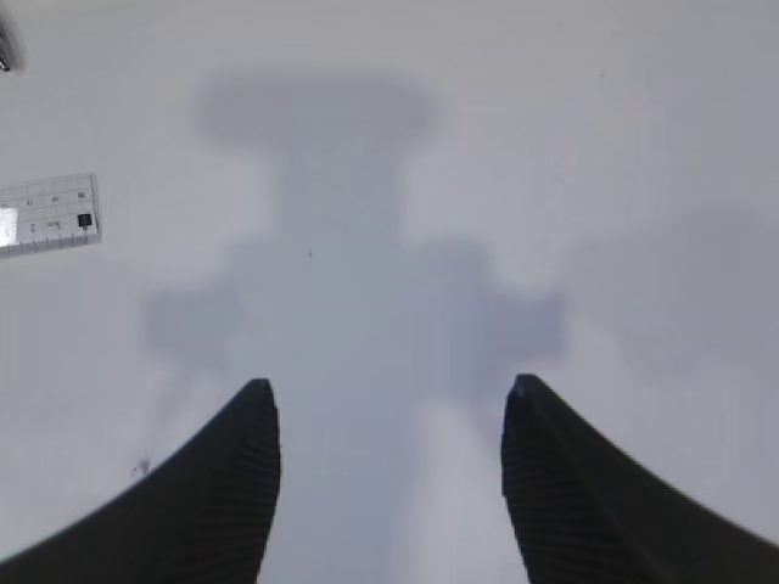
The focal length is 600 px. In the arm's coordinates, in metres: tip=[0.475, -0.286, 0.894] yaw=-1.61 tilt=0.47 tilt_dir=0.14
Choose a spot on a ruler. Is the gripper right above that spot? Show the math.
Ruler: at (50, 213)
Where the gripper would land: (406, 345)
Error right in the image ≈ -0.144 m
Error up in the image ≈ 0.053 m
Image right, in the arm's axes = (cos(yaw), sin(yaw)) = (cos(-1.61), sin(-1.61)) = (-0.039, -0.999)
Image up, in the arm's axes = (-sin(yaw), cos(yaw)) = (0.999, -0.039)
Move = error right · image right + error up · image up = -0.144 · (-0.039, -0.999) + 0.053 · (0.999, -0.039) = (0.059, 0.142) m
Target = tip + move = (0.475, -0.286) + (0.059, 0.142) = (0.534, -0.144) m
Distance to move = √(0.059² + 0.142²) = 0.154 m
Lined up (within 0.02 m)? 0.154 ≥ 0.02, so no
